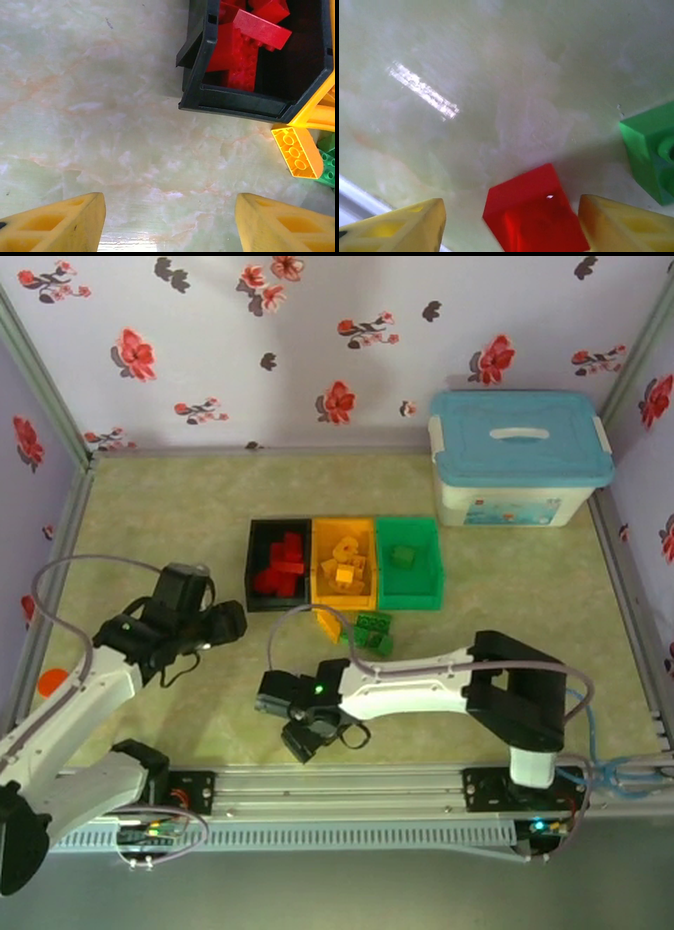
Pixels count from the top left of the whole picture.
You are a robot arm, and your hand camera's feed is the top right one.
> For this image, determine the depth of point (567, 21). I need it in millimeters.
It's 77 mm away.
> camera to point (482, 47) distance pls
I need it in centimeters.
8.1 cm or so.
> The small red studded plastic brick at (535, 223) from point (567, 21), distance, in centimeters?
That's roughly 7.8 cm.
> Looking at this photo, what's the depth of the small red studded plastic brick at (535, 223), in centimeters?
The camera is 7.7 cm from the small red studded plastic brick at (535, 223).
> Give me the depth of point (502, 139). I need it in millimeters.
It's 92 mm away.
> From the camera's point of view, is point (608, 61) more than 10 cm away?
no
